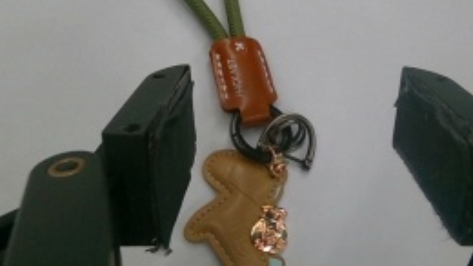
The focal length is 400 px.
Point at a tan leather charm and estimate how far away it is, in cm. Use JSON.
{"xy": [241, 66], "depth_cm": 17.3}
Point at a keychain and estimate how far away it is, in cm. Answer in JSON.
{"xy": [241, 223], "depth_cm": 15.5}
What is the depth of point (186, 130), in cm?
9.9
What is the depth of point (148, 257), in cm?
15.2
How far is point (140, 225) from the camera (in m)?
0.078
